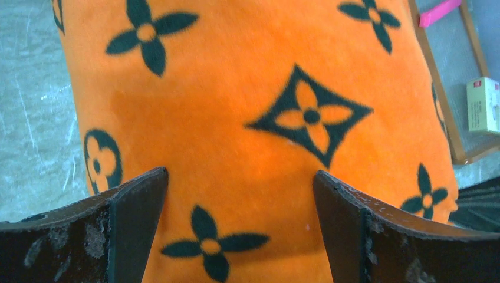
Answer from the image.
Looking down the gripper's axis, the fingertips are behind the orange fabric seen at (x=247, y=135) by 1.8 centimetres.
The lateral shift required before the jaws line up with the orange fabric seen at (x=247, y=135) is 0.5 centimetres right.
